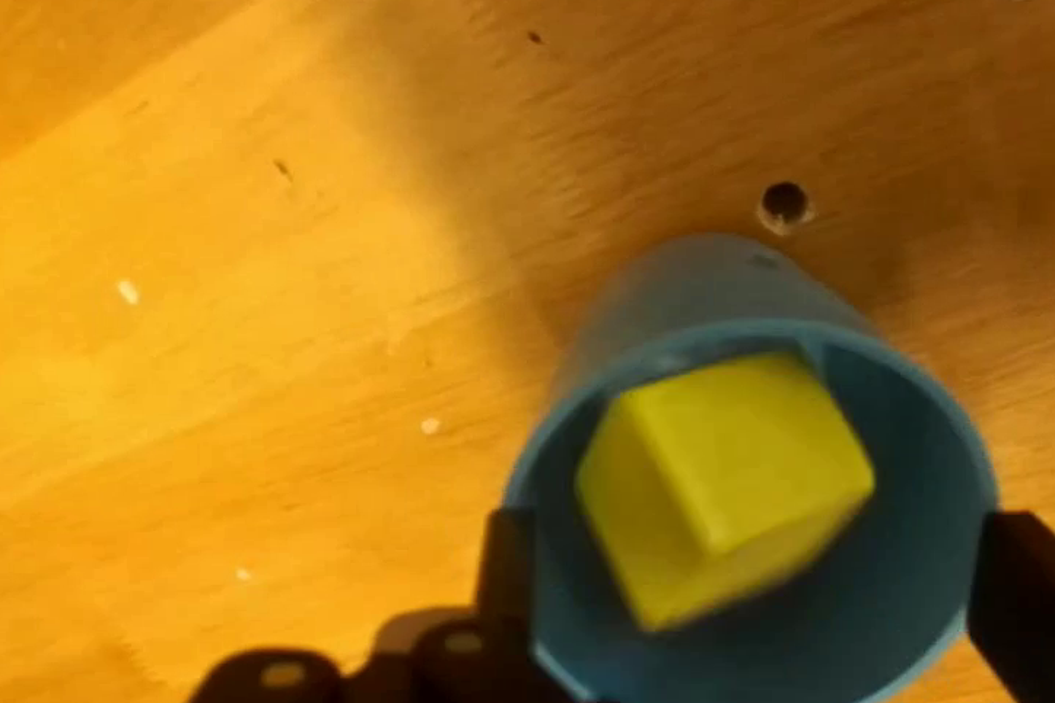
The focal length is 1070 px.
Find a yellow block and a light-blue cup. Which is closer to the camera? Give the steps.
Yellow block: pixel (725, 470), depth ≈ 16.5 cm
Light-blue cup: pixel (790, 659), depth ≈ 18.8 cm
Compare the depths: 16.5 < 18.8
Answer: yellow block
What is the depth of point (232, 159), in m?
0.242
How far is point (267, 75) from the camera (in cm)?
23.0
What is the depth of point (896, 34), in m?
0.201
